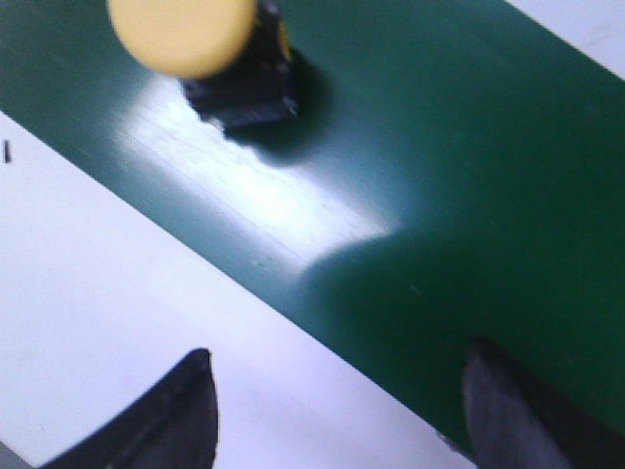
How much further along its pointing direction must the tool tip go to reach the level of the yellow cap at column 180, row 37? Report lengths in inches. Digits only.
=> 1.7
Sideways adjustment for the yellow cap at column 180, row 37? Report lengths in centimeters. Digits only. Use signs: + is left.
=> 4.2
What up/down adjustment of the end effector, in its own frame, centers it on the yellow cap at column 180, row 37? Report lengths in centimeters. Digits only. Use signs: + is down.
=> -7.3
